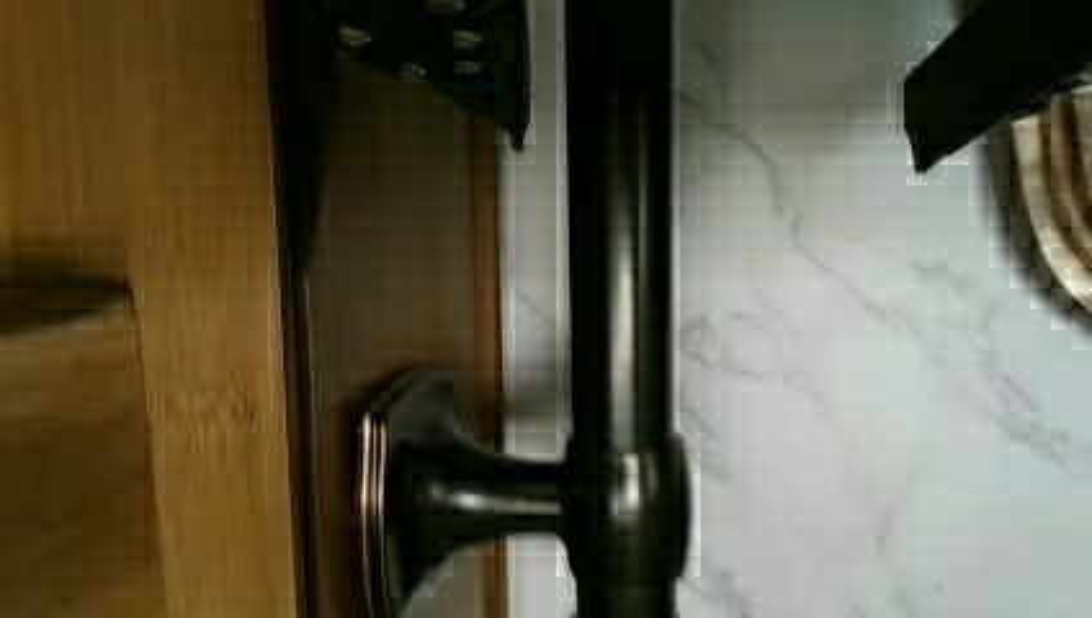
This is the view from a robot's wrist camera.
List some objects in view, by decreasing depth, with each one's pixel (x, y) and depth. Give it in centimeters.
dark bronze door handle: [619, 500]; 15.8 cm
wooden cabinet: [137, 140]; 12.5 cm

